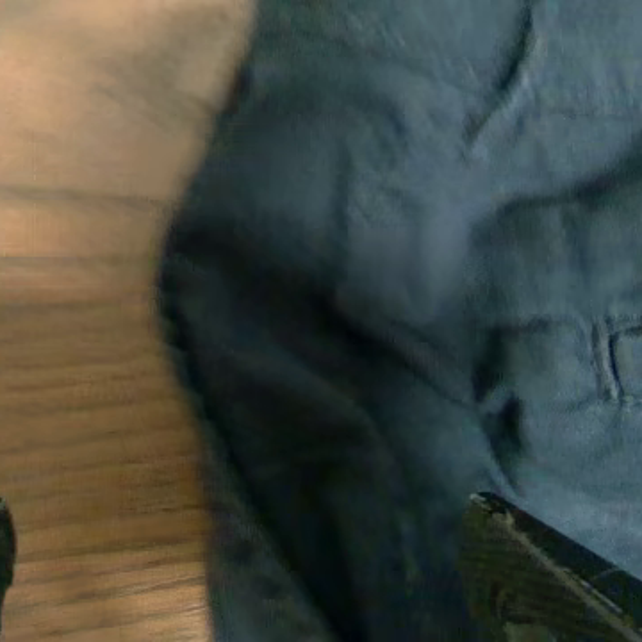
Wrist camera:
Is the arm lined up on the garment at 480,282, give or take 30 mm? Return a boolean. -> false
What is the depth gap between the gripper fingertips and the garment at 480,282, along the approach direction only? -> Roughly 70 mm ahead of the tips.
